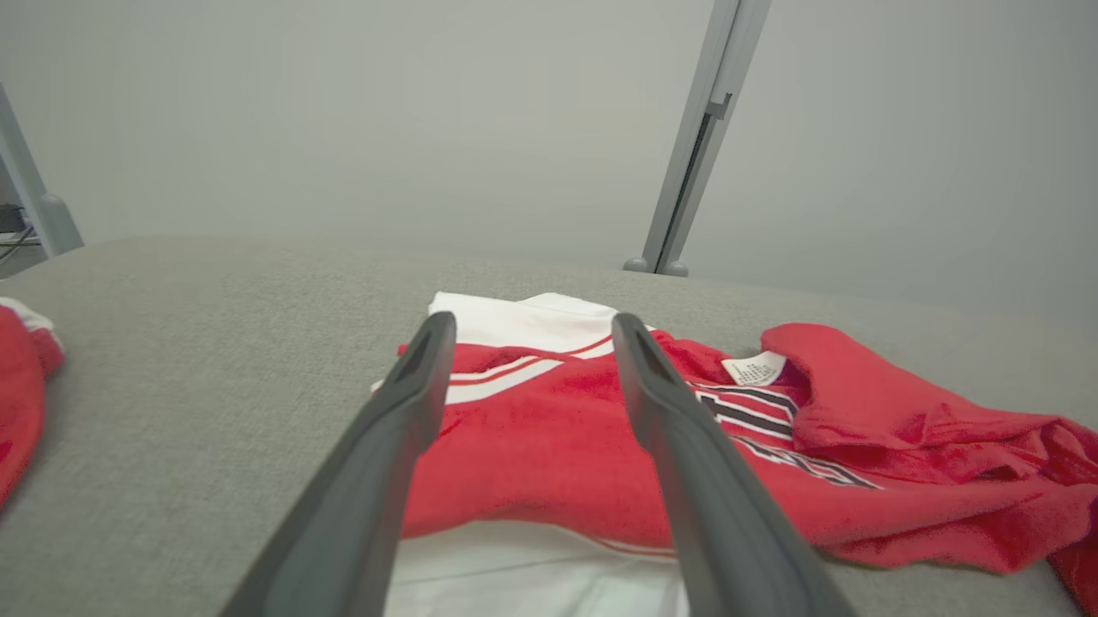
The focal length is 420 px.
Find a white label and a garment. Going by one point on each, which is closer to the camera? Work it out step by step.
White label: pixel (757, 371), depth ≈ 23.3 cm
Garment: pixel (913, 476), depth ≈ 18.5 cm
Compare the depths: 18.5 < 23.3
Answer: garment
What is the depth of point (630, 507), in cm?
13.3
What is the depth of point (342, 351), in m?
0.246
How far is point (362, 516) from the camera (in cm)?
6.1
